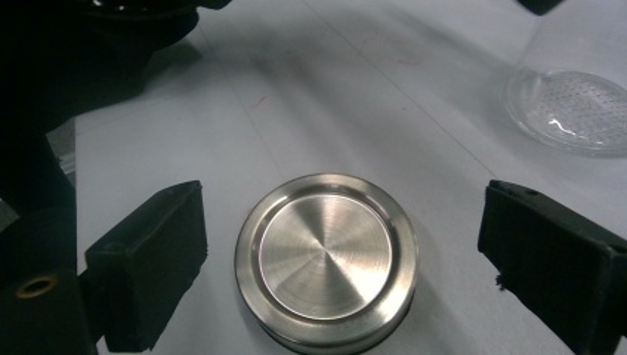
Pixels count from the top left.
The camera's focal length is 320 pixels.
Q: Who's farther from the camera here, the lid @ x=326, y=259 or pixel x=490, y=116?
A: Pixel x=490, y=116.
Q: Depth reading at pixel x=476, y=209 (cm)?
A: 15 centimeters.
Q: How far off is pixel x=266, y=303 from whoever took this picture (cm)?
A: 12 centimeters.
